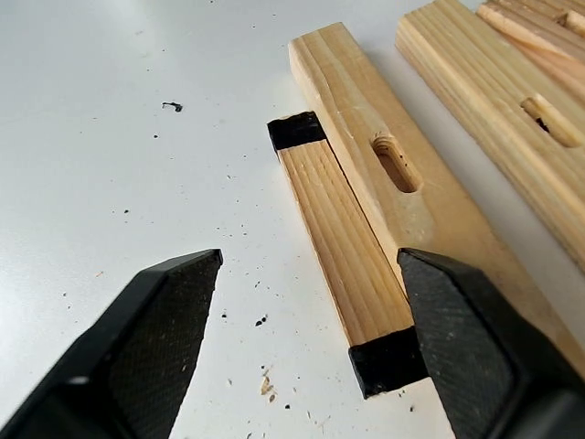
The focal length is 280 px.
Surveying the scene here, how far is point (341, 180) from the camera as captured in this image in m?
0.132

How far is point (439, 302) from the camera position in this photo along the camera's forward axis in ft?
0.236

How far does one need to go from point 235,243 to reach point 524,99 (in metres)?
0.145

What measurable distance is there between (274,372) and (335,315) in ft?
0.100

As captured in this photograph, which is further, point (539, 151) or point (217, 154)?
point (217, 154)

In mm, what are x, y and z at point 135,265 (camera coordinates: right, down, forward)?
(-76, 13, 127)

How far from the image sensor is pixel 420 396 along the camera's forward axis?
0.093 meters

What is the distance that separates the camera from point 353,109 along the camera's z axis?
0.441ft

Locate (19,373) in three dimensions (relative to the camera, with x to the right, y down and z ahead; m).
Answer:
(-0.114, 0.055, 0.110)

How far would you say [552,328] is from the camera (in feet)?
0.253

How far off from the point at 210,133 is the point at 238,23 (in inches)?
4.37

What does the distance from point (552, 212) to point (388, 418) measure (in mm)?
102

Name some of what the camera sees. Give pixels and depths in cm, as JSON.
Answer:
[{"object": "slotted leg", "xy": [401, 183], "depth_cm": 12.0}, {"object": "short crossbar", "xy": [336, 219], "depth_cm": 12.3}]

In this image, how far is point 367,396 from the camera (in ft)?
0.309

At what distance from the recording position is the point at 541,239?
0.373 feet

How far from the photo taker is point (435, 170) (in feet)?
0.374

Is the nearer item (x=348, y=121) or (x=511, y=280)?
(x=511, y=280)

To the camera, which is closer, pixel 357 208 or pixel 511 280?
pixel 511 280
